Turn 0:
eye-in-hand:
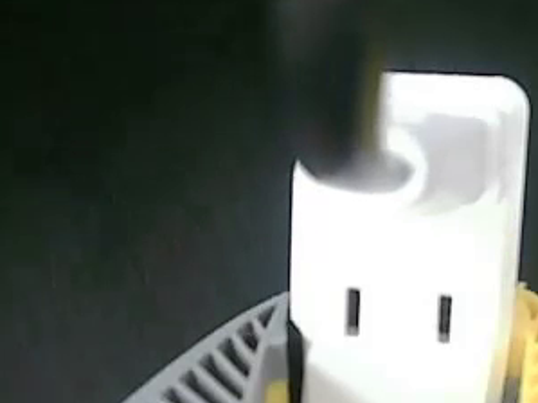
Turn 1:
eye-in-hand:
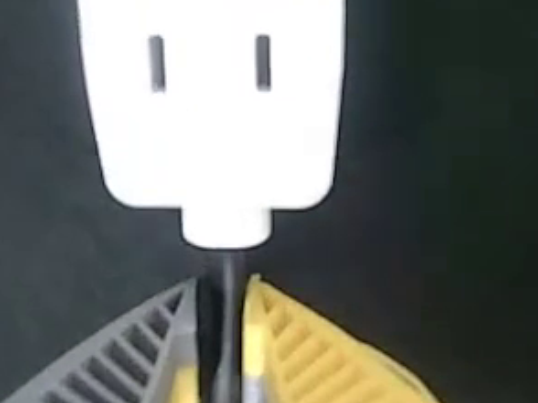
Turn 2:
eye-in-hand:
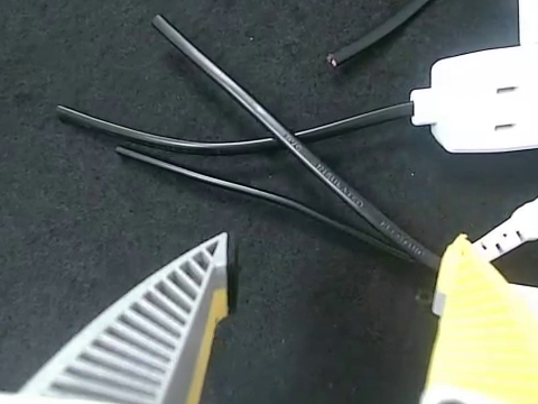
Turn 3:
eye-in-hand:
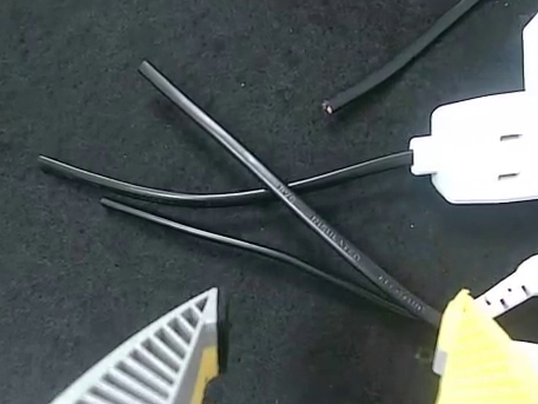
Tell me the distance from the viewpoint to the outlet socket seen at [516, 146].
15.9 cm
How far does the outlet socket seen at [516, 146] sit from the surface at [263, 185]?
7.6 cm
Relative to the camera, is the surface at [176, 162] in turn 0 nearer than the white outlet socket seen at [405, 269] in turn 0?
no
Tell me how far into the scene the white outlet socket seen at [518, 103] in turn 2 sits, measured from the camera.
15.6 cm
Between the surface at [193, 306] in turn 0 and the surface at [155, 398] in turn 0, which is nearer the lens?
the surface at [155, 398] in turn 0
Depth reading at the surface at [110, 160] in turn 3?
18.6 cm
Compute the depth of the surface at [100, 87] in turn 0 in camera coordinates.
19.0 cm
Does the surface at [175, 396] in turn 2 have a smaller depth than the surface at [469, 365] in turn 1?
yes
